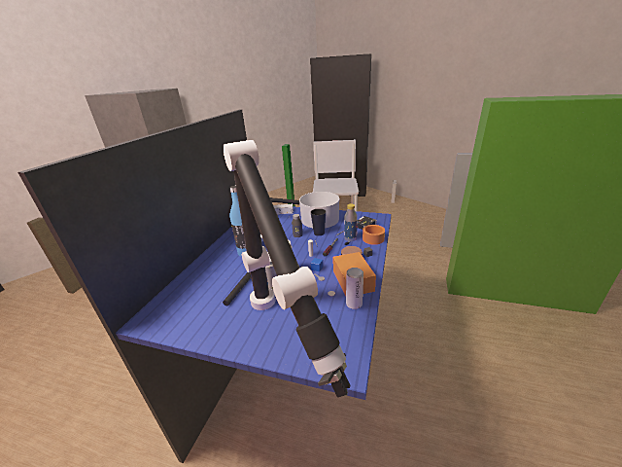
- At what distance from the camera does the box at x=354, y=262 appear? (in m)
- 1.07 m
- What's the depth to the can at x=354, y=288? (in m)
- 0.91 m
- Which sits in front relative to the camera, the pot at x=316, y=201 or the bottle at x=351, y=224?
- the bottle
- how much deeper in the frame is the spot at pixel x=224, y=211 than the spot at pixel x=254, y=279
(in m)
- 0.51 m
- How far back from the lens is the spot at pixel x=343, y=192? (in m)
- 2.79 m
- From the camera's point of view, is the spot at pixel x=250, y=172 or the spot at pixel x=232, y=113 farther away?
- the spot at pixel x=232, y=113
- Looking at this photo, would you say the spot at pixel x=361, y=259 is nearer to the camera than the spot at pixel x=379, y=231? (Y/N)
- Y
- how far apart the pot at x=316, y=201 and the spot at pixel x=343, y=192
(in m)
- 1.25 m
